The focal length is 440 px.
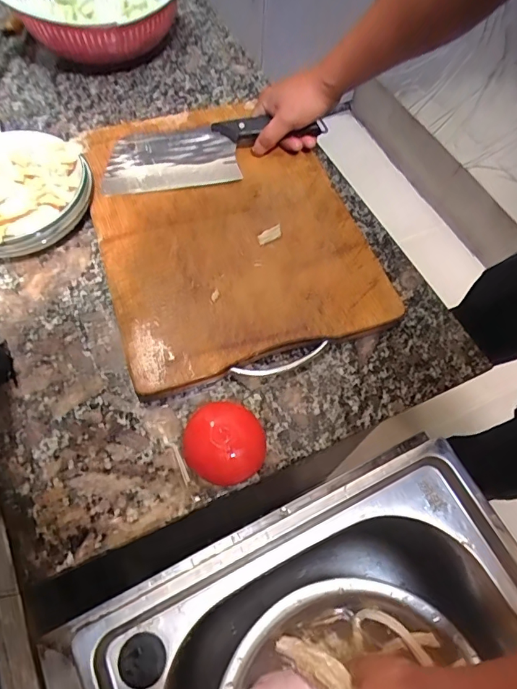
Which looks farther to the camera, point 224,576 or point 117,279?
point 117,279

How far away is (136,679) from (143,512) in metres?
0.12

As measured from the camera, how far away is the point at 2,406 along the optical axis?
0.43 meters

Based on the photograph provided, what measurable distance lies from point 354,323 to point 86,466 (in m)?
0.30

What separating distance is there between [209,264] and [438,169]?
1.26 m

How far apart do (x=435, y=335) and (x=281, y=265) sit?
0.19 meters

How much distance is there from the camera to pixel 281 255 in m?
0.50

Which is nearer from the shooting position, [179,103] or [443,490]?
[443,490]

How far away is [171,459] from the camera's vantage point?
0.41 metres

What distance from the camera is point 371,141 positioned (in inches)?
73.12

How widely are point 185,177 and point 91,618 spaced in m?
0.47

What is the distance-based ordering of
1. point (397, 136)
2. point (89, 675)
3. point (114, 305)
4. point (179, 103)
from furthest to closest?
point (397, 136) → point (179, 103) → point (114, 305) → point (89, 675)

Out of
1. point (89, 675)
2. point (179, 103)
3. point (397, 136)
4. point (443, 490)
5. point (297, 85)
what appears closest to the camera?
point (89, 675)

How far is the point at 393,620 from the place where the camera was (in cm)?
48.1

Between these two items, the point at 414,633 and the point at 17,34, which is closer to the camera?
the point at 414,633

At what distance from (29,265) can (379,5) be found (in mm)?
463

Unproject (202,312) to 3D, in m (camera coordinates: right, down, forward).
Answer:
(-0.059, -0.033, 0.466)

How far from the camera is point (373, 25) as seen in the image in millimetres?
461

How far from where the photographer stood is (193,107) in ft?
2.10

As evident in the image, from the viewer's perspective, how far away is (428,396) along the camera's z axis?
45.5cm

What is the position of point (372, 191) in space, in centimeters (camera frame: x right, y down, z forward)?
(49.0, -65.8, 190.7)

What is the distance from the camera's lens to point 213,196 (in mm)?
542

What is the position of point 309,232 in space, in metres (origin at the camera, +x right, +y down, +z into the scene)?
(0.060, -0.131, 0.521)
